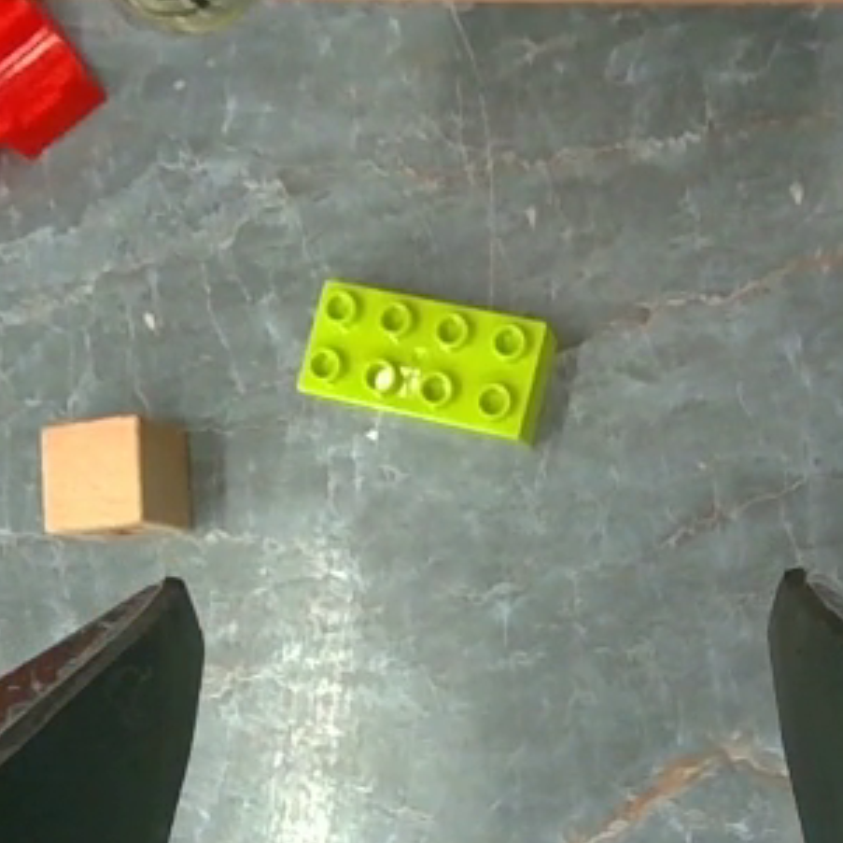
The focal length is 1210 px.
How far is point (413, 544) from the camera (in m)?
0.34
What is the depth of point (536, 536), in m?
0.33
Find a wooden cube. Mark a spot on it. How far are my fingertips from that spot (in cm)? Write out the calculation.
Where the fingertips would meet: at (482, 608), depth: about 15.0 cm
Wooden cube: at (110, 460), depth: about 32.6 cm
Ahead = object depth - fingertip depth = 32.6 - 15.0 = 17.6 cm
Right of the fingertips: about -10.2 cm
Down from the fingertips: about -2.0 cm
Distance = sqrt(ahead^2 + right^2 + down^2) = sqrt(17.6^2 + (-10.2)^2 + (-2.0)^2) = 20.4 cm
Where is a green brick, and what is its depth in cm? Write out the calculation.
Pixel: (438, 362)
Edge pixels: (313, 335), (545, 385)
Apparent span = sqrt((545 - 313)^2 + (385 - 335)^2) = 237 px
Physical span: about 6.6 cm
Depth = focal length * physical span / apparent span = 1210 * 6.6 / 237 = 33.7 cm
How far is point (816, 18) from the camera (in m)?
0.33
